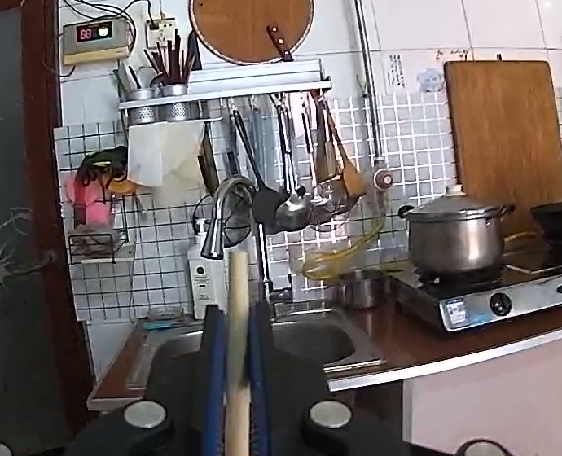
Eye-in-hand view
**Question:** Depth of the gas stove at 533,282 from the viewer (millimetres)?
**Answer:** The camera is 1050mm from the gas stove at 533,282.

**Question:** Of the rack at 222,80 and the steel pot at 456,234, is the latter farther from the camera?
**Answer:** No.

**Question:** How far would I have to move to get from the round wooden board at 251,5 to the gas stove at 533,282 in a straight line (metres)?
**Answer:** 1.085m

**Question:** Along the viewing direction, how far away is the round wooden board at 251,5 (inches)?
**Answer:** The camera is 54.6in from the round wooden board at 251,5.

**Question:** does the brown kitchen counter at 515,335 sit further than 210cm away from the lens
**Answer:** No.

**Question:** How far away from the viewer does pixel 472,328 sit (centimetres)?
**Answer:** It's about 104.3cm away.

